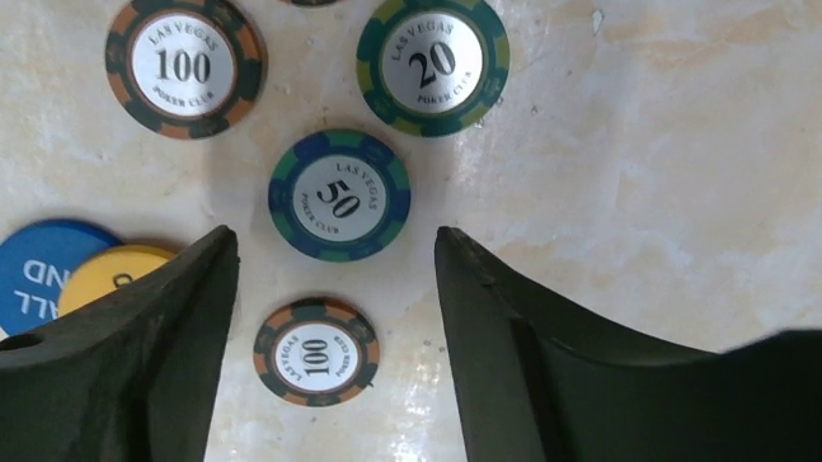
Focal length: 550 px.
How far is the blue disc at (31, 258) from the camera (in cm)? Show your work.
Actual span: about 2.0 cm
Endpoints: (8, 238), (62, 286)
Span in pixels = sqrt((62 - 8)^2 + (286 - 238)^2) = 72 px
Distance from the camera = focal length * actual span / span in pixels = 550 * 2.0 / 72 = 15.3 cm
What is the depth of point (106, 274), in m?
0.156
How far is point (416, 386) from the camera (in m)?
0.180
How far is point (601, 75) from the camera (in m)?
0.146
